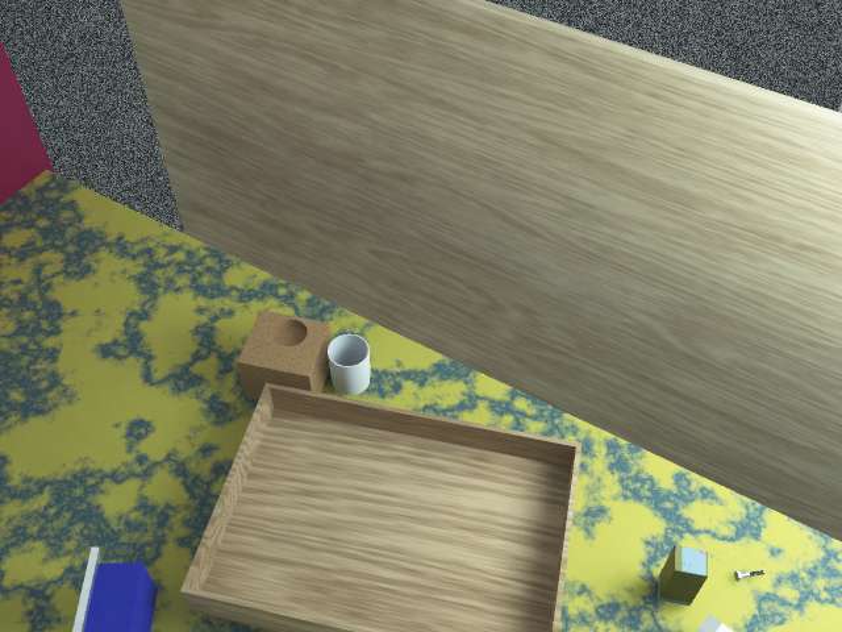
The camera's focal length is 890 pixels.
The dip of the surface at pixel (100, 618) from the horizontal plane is 0 deg.
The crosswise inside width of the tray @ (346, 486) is 26cm.
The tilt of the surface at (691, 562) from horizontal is 0 deg.
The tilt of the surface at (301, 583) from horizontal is 0 deg.
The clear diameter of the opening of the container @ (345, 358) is 5cm.
